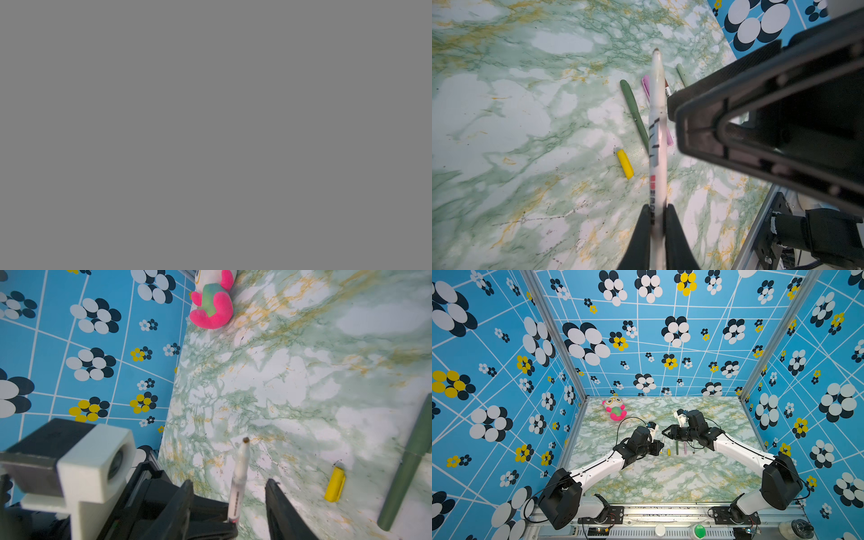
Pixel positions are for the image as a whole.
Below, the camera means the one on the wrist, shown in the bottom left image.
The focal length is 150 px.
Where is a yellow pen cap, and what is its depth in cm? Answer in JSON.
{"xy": [335, 484], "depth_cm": 18.7}
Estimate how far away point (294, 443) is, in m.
0.238
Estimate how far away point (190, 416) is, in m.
0.473
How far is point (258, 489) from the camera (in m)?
0.271
